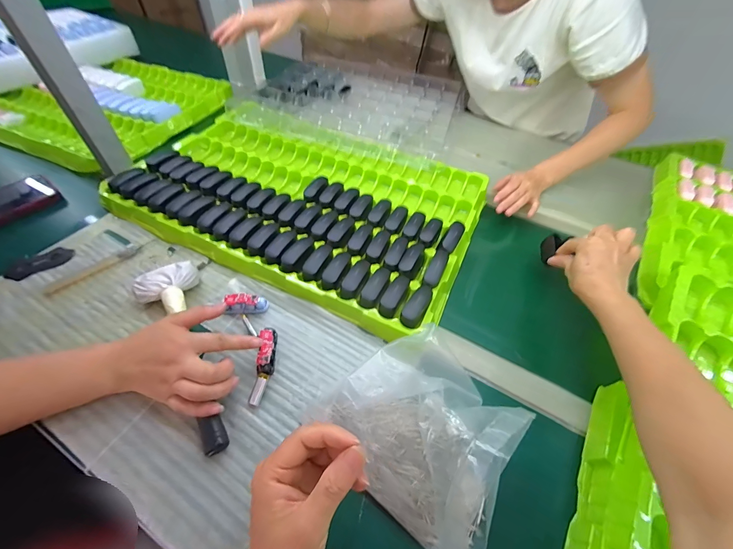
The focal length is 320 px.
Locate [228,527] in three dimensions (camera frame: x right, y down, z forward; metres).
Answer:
(-0.125, 0.230, 0.290)

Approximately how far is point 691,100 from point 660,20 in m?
0.40

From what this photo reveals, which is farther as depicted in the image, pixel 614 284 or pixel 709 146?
pixel 709 146

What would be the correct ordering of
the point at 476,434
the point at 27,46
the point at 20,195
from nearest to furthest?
the point at 476,434 → the point at 27,46 → the point at 20,195

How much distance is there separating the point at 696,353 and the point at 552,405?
18.5cm

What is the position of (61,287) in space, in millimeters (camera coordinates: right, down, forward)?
(-409, 18, 429)

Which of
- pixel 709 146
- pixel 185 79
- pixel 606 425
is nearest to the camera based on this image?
pixel 606 425

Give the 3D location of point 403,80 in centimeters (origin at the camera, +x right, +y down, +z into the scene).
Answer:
(10.2, -54.2, 88.8)

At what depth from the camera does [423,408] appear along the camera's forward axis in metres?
0.35

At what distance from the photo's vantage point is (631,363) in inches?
11.39

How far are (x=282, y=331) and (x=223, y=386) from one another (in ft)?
0.33

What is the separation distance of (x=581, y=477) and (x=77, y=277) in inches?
26.04

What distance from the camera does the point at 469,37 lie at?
26.00 inches

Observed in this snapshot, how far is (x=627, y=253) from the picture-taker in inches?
15.74

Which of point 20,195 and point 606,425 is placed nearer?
point 606,425

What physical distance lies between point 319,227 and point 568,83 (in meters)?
0.62

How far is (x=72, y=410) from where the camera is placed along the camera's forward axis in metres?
0.34

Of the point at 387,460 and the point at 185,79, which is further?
the point at 185,79

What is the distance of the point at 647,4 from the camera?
1458mm

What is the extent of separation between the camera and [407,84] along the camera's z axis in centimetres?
86.8

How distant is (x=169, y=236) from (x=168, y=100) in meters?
0.52

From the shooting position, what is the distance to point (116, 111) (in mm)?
686

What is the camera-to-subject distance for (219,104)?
744mm
